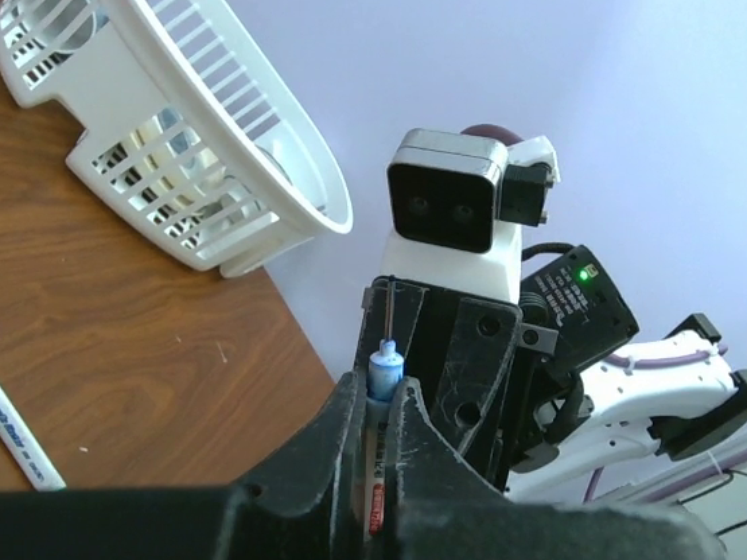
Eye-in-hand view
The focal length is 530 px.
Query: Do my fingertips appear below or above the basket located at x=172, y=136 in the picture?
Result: below
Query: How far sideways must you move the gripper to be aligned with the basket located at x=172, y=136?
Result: left by 7.7 in
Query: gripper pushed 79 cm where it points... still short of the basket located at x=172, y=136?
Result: no
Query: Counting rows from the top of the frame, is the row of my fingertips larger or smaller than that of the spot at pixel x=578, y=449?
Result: smaller
